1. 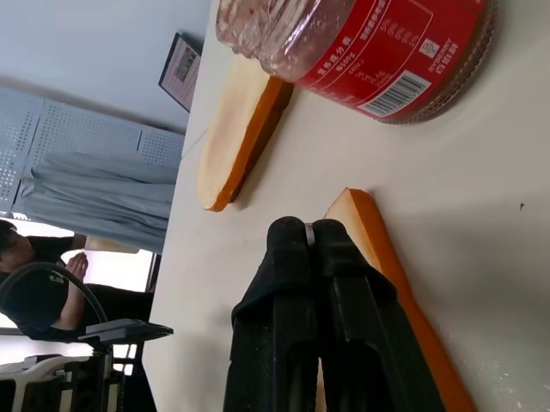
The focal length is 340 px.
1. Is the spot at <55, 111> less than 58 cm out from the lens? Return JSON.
{"answer": false}
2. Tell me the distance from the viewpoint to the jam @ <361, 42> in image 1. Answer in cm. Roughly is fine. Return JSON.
{"answer_cm": 10}
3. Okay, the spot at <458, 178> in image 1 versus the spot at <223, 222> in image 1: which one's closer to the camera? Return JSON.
{"answer": "spot at <458, 178> in image 1"}
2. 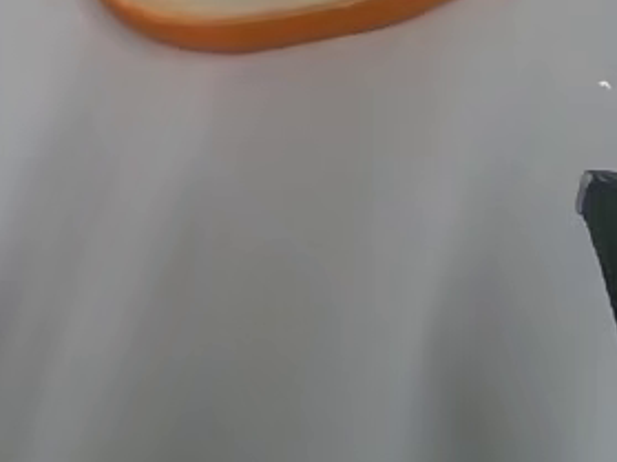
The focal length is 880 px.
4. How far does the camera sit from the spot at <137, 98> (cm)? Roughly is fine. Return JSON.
{"answer_cm": 16}
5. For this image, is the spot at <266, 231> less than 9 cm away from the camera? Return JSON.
{"answer": false}
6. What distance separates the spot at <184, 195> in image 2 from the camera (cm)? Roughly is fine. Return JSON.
{"answer_cm": 15}
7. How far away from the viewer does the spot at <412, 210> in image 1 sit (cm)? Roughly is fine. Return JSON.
{"answer_cm": 13}
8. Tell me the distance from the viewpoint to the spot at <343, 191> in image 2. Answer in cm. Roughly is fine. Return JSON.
{"answer_cm": 15}
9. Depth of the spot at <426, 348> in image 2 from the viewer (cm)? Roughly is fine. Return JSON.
{"answer_cm": 14}
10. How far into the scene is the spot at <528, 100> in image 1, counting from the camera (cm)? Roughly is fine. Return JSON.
{"answer_cm": 10}
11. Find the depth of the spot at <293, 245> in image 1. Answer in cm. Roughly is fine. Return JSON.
{"answer_cm": 8}
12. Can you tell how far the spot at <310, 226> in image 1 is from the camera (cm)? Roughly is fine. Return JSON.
{"answer_cm": 10}
